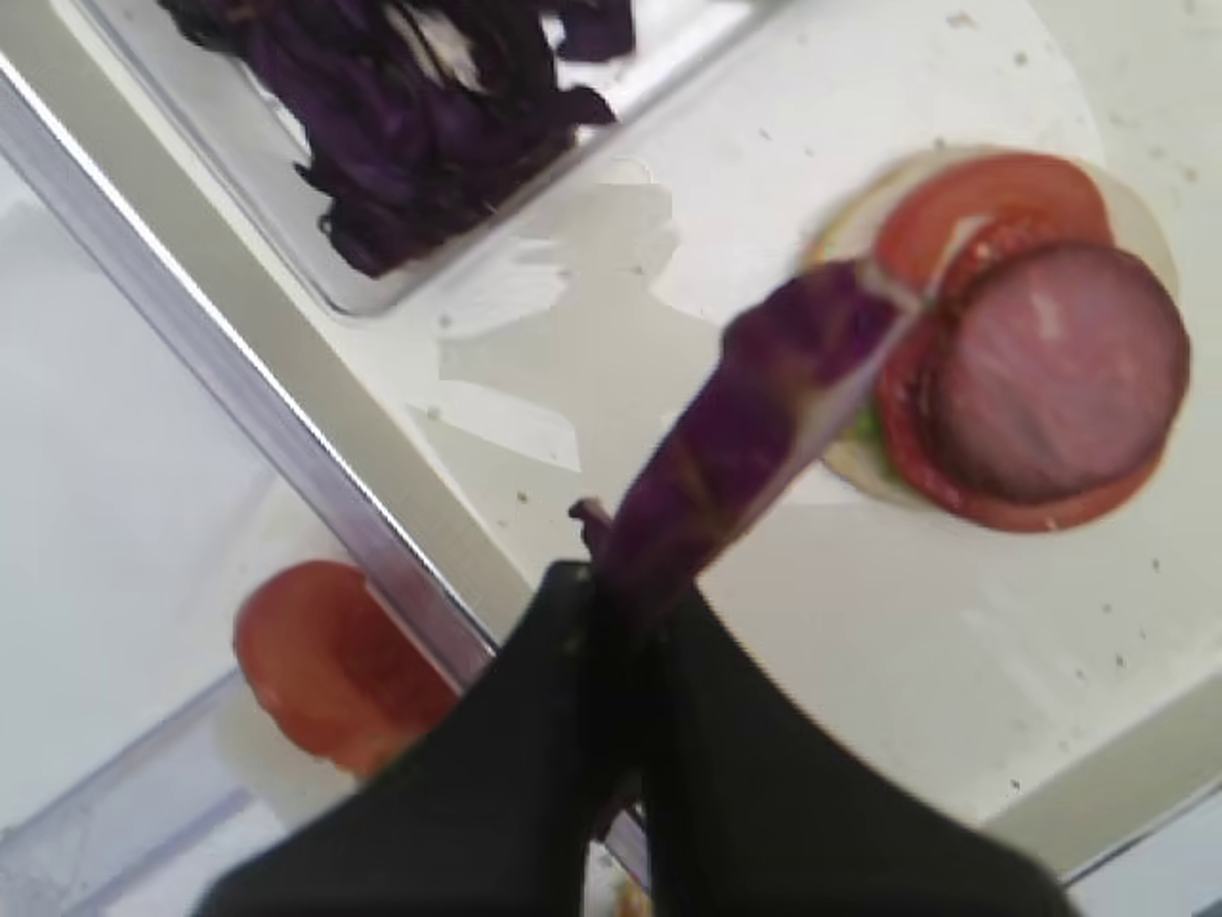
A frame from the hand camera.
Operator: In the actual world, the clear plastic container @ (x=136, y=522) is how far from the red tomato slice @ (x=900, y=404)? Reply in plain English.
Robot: Somewhere around 0.198m.
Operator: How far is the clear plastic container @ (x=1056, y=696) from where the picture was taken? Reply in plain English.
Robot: 0.264m.
